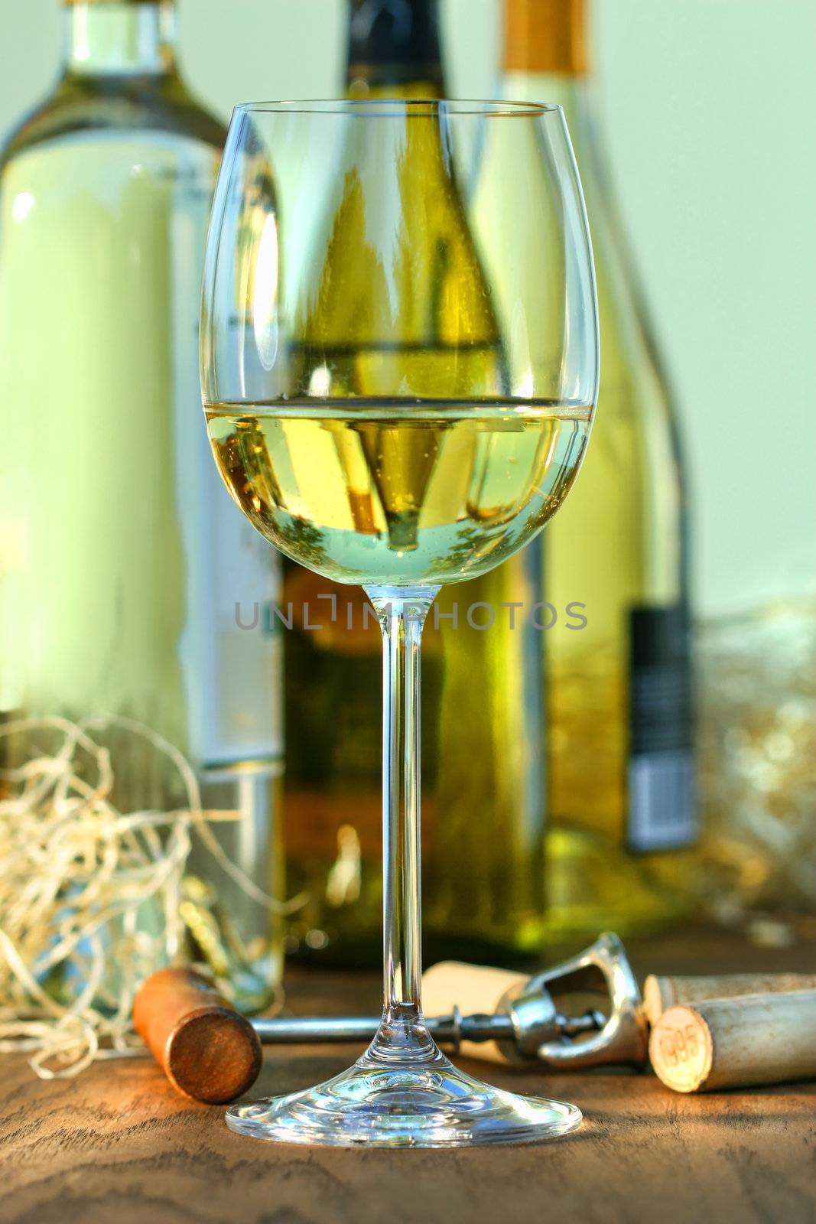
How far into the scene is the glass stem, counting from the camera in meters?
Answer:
0.583 m
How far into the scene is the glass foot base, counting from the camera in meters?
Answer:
0.562 m
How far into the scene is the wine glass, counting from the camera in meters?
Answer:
0.554 m
